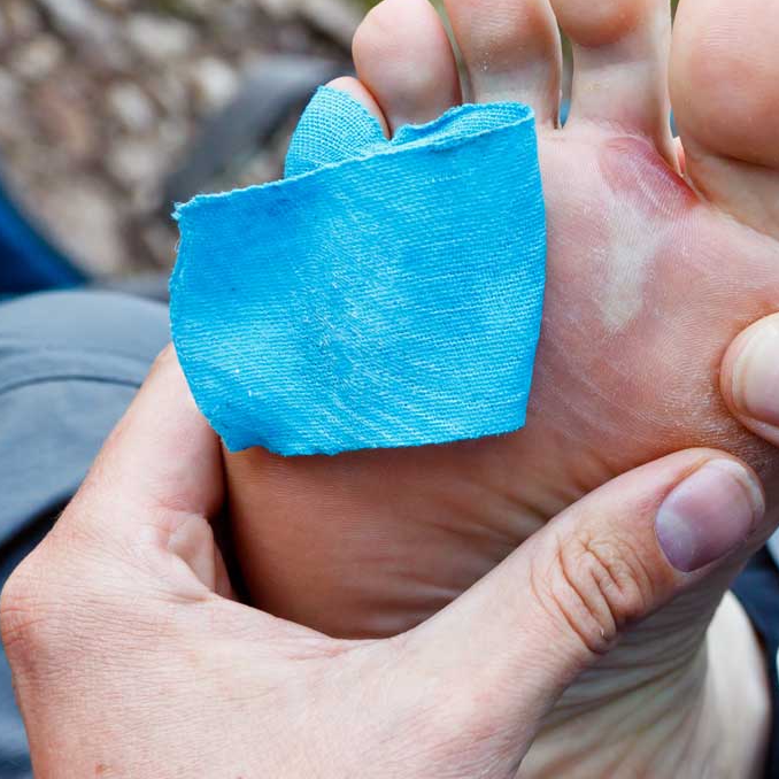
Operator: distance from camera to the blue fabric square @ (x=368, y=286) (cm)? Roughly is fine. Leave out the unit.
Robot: 30
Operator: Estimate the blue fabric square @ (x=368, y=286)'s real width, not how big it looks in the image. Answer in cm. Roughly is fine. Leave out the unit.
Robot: 6
